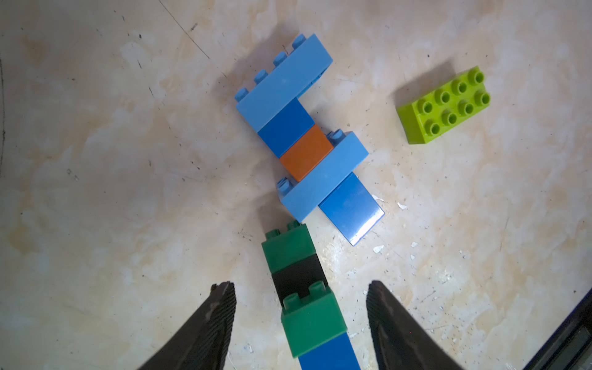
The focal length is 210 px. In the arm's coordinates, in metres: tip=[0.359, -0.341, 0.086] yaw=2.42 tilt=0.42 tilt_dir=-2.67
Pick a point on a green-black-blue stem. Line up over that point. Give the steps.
Green-black-blue stem: at (312, 317)
Spot straight below the gripper: (289, 258)
Gap right in the picture ≈ 0.010 m
Gap up in the picture ≈ -0.022 m
Picture right, in the arm's axes = (cos(yaw), sin(yaw)) = (cos(2.42), sin(2.42)) = (-0.751, 0.661)
Picture up, in the arm's axes = (-sin(yaw), cos(yaw)) = (-0.661, -0.751)
Move = gap right × picture right + gap up × picture up = 0.010 × (-0.751, 0.661) + (-0.022) × (-0.661, -0.751) = (0.007, 0.023) m
New position = tip + move = (0.359, -0.341) + (0.007, 0.023) = (0.366, -0.318) m
Length of the move = √(0.007² + 0.023²) = 0.024 m
Lined up already (within 0.02 m)? 0.024 ≥ 0.02, so no
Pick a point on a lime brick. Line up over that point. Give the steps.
Lime brick: at (445, 103)
Spot straight below the gripper: (289, 258)
Gap right in the picture ≈ 0.120 m
Gap up in the picture ≈ 0.096 m
Picture right, in the arm's axes = (cos(yaw), sin(yaw)) = (cos(2.42), sin(2.42)) = (-0.751, 0.661)
Picture up, in the arm's axes = (-sin(yaw), cos(yaw)) = (-0.661, -0.751)
Move = gap right × picture right + gap up × picture up = 0.120 × (-0.751, 0.661) + 0.096 × (-0.661, -0.751) = (-0.154, 0.007) m
New position = tip + move = (0.359, -0.341) + (-0.154, 0.007) = (0.205, -0.334) m
Length of the move = √((-0.154)² + 0.007²) = 0.154 m
Lined up already (within 0.02 m)? 0.154 ≥ 0.02, so no
